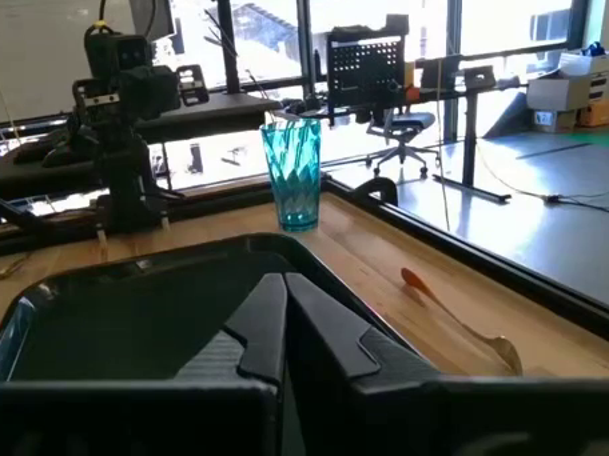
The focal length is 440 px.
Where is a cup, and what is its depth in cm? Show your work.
Position in the image: (293, 136)
Edges: (270, 175), (319, 175)
Apparent size = 319 − 270 = 49 px
Physical size ≈ 7.4 cm
Depth = focal length × physical size ÷ apparent size = 440 × 7.4 ÷ 49 = 66.4 cm
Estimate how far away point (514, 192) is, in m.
3.099
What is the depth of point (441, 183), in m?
3.514
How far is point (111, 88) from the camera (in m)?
0.562
